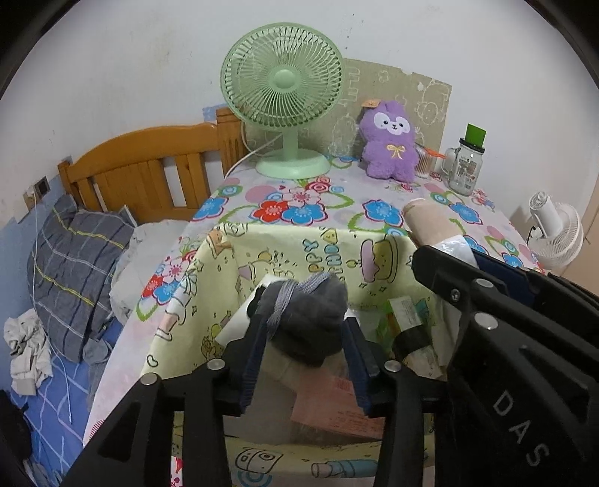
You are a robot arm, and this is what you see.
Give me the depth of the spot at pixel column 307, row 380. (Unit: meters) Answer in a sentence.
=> It's roughly 0.133 metres from the lens.
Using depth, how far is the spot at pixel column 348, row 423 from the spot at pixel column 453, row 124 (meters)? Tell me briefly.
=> roughly 0.730 metres
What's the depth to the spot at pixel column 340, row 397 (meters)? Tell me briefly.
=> Around 0.130 metres.
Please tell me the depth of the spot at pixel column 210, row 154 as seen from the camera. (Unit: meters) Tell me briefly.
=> About 0.596 metres.
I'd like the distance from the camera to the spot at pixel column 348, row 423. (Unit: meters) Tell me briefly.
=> Looks like 0.122 metres.
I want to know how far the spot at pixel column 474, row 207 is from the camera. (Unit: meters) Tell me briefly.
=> Approximately 0.429 metres.
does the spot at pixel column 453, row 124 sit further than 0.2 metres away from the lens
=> Yes
